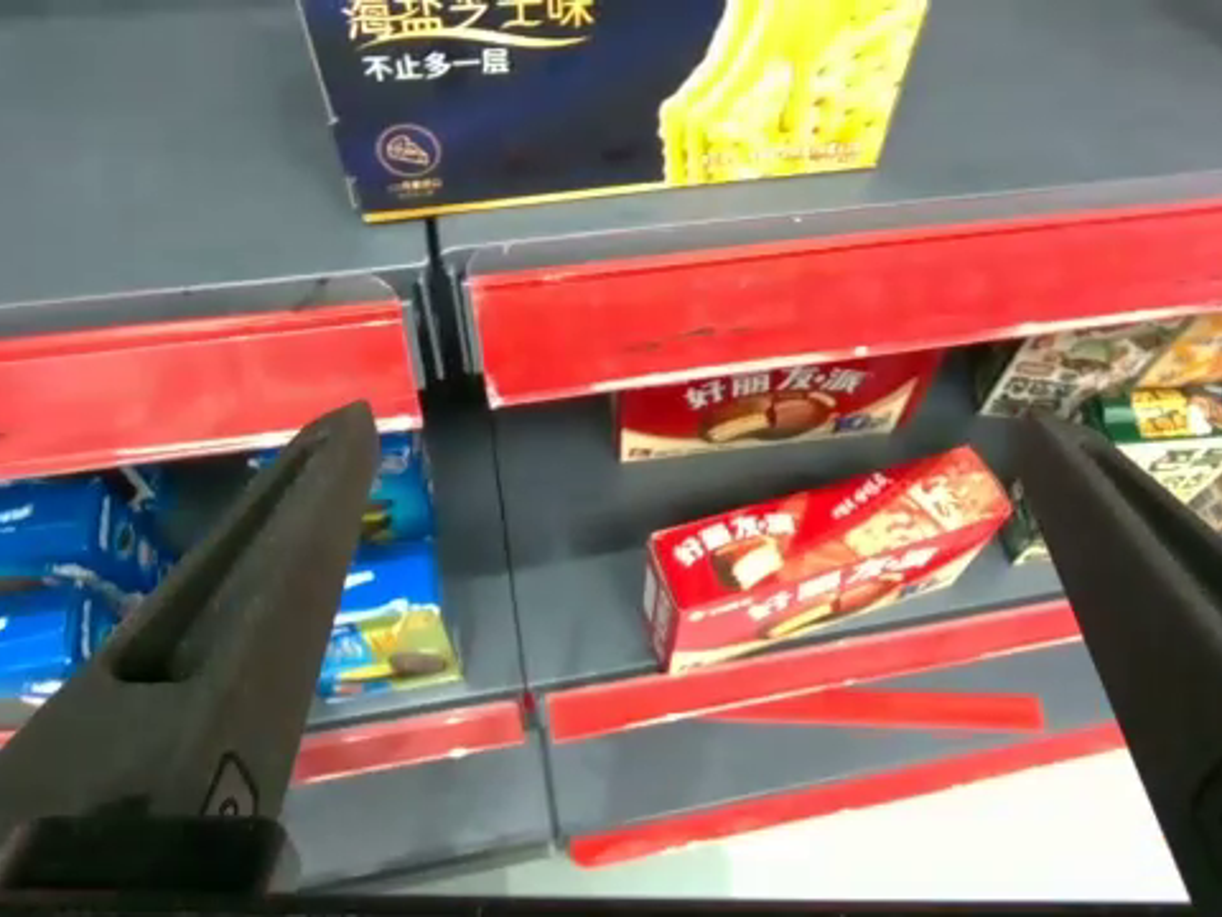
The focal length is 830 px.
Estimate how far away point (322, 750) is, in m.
0.55
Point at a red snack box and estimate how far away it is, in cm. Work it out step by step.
Pixel: (795, 561)
Endpoints: (646, 608), (1009, 507)
Span in pixels = √((1009 − 646)² + (608 − 507)²) = 377 px
Real span ≈ 24.8 cm
Depth = focal length × real span / span in pixels = 830 × 24.8 / 377 = 54.6 cm
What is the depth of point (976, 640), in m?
0.62
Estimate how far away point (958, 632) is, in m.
0.61
